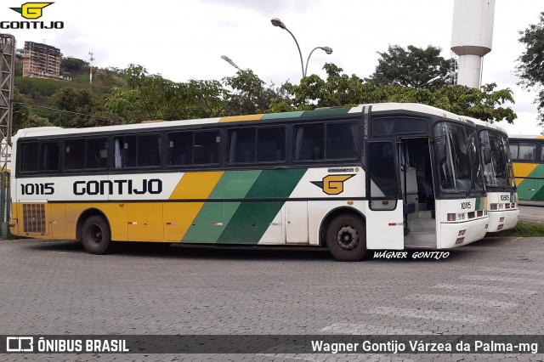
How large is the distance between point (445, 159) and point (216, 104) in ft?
63.3

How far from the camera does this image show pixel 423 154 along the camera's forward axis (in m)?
13.7

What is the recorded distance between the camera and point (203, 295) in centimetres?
1000

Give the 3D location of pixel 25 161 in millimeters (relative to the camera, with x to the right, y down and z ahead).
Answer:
(-7053, -548, 18625)

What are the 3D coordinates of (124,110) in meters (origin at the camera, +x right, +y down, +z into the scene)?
(-7.60, -3.66, 33.47)

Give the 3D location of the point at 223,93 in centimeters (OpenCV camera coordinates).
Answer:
(-234, -429, 3166)

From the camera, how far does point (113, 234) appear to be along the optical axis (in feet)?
55.6

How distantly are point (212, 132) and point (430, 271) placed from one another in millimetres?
6210

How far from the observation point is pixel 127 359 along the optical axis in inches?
251

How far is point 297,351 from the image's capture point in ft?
21.3

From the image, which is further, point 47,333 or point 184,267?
point 184,267

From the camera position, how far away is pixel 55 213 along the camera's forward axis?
58.7 feet

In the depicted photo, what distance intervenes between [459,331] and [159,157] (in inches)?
414

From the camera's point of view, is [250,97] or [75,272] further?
[250,97]

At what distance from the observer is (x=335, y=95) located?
24094 millimetres

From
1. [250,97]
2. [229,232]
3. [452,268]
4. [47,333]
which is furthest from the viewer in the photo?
[250,97]

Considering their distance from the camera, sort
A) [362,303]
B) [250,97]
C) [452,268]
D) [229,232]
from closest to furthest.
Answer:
[362,303]
[452,268]
[229,232]
[250,97]

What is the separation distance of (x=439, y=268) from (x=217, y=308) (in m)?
5.47

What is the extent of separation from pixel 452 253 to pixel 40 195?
11.2m

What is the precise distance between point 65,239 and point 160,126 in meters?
4.30

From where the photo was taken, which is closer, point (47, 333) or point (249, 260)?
point (47, 333)

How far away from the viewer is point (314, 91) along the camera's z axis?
2398 cm

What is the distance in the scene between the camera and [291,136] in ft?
47.8
